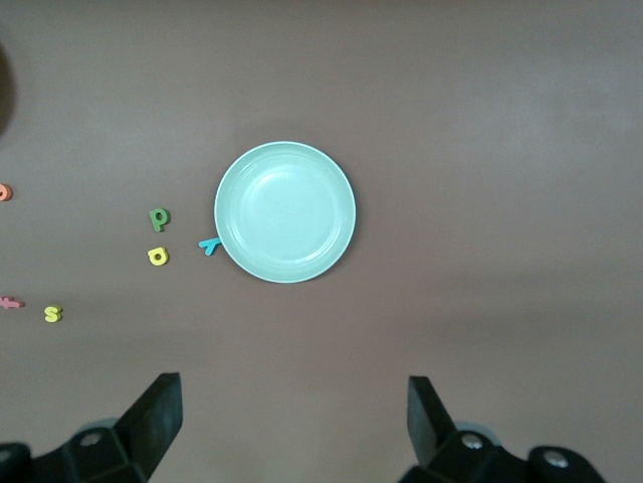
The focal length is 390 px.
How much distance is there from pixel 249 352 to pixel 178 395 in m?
0.466

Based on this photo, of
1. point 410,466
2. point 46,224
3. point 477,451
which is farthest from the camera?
point 410,466

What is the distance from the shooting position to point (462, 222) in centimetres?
56.5

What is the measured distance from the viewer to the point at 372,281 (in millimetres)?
580

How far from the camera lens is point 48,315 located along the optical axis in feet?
1.933

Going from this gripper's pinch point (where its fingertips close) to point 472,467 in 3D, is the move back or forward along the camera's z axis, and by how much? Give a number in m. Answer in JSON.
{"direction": "back", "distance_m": 0.069}

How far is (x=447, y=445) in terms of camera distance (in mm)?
105

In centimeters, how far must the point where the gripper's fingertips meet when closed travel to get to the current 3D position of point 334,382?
46.9

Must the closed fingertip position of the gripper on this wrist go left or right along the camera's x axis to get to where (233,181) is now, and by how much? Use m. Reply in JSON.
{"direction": "left", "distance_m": 0.117}

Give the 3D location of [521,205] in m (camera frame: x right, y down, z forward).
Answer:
(0.287, -0.054, 0.561)

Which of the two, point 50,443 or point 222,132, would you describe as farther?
point 50,443

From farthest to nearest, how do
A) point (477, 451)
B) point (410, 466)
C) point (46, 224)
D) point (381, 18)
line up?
point (410, 466) > point (46, 224) > point (381, 18) > point (477, 451)

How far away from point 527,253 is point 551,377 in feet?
0.662

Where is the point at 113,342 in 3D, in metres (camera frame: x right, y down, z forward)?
(-0.329, 0.155, 0.602)

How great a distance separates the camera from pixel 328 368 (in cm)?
60.1

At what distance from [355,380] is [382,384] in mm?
43

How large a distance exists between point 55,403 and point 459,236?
685 millimetres

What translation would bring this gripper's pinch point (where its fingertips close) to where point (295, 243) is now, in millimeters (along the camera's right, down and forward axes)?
(-30, -60, 406)

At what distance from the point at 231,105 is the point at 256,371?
1.312 ft

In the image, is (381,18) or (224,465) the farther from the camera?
(224,465)

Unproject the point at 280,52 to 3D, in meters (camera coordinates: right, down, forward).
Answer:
(-0.060, -0.264, 0.537)

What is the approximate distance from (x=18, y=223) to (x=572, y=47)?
32.99 inches

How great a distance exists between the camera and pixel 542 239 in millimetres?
567

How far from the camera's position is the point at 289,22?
1.744ft

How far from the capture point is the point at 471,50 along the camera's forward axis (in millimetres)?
533

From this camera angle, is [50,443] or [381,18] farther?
[50,443]

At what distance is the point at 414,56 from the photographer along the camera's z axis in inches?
21.06
